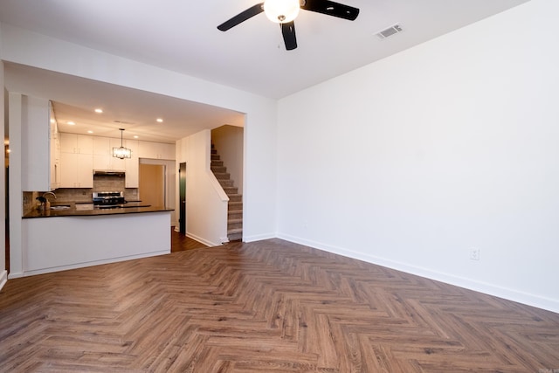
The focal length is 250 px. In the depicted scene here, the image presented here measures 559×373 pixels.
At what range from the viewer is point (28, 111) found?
376 centimetres

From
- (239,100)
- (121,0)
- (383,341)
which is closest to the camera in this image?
(383,341)

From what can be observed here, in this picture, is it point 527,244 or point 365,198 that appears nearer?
point 527,244

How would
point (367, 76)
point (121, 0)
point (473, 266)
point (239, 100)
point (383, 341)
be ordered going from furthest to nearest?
point (239, 100) → point (367, 76) → point (473, 266) → point (121, 0) → point (383, 341)

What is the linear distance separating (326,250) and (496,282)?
2.29m

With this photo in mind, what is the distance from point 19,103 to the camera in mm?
3652

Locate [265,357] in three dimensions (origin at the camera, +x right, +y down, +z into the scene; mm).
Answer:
(-95, 1196, 1754)

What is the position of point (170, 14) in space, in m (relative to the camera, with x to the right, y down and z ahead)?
(-1.13, -1.79, 2.62)

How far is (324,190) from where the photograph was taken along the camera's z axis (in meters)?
4.48

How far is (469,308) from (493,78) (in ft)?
7.92

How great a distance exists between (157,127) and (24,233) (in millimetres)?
3376

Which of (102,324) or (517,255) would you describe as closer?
(102,324)

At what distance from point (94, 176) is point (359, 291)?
7782 mm

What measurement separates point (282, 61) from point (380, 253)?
3.16 meters

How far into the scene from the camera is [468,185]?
2885mm

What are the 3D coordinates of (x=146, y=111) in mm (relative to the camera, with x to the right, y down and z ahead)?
(-2516, -1419, 4742)

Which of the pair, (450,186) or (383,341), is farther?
(450,186)

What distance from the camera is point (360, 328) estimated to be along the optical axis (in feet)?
6.94

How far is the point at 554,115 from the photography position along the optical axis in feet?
7.82

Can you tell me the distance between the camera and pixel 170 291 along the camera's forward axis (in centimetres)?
279

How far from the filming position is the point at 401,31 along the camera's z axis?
116 inches

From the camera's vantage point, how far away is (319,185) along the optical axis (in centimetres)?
458

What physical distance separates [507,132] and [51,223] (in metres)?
5.97
